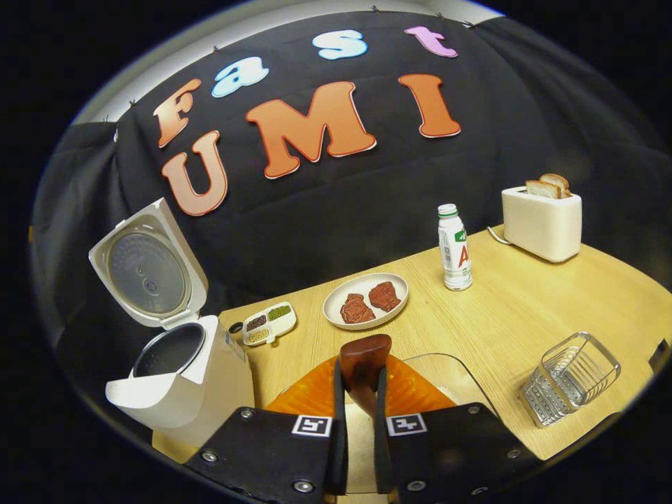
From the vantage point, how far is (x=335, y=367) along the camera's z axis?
0.12 metres

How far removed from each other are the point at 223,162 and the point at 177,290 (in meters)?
0.54

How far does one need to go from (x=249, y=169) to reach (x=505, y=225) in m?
0.81

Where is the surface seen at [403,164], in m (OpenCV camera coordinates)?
(0.206, -0.313, 0.639)

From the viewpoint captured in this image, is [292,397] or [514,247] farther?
[514,247]

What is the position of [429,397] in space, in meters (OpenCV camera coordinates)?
(0.041, 0.076, 0.076)

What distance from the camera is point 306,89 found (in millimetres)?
560

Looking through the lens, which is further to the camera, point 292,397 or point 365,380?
point 365,380

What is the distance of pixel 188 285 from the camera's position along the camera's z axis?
1.126 ft

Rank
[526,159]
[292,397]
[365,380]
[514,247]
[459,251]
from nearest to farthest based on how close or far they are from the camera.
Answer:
[292,397], [365,380], [459,251], [514,247], [526,159]

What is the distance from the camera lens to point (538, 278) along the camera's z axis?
32.6cm

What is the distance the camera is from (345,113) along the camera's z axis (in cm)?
58.7

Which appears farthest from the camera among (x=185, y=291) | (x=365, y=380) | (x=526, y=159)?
(x=526, y=159)

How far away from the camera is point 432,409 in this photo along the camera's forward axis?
2.61 inches

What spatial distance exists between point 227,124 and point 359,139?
47.6 centimetres

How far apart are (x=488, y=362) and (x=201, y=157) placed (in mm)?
1013

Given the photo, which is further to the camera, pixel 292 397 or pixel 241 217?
pixel 241 217

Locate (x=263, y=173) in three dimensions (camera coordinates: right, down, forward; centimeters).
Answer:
(-24.2, -28.9, 67.6)

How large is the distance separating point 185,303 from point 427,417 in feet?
1.45

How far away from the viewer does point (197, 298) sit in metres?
0.35

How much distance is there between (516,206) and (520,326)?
0.34 m

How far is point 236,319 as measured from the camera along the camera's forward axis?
0.68 meters

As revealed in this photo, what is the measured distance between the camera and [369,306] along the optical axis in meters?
0.49
